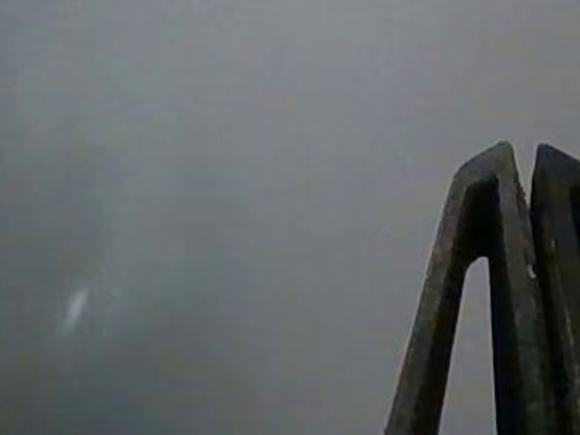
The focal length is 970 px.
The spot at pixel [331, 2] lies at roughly 502 millimetres from the camera.
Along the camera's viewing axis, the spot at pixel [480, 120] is 560 millimetres out.
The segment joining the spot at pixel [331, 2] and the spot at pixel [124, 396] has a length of 354 millimetres.
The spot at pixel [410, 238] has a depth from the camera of 622 millimetres.
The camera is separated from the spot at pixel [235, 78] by 531 millimetres.
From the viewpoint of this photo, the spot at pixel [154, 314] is 663 millimetres away.
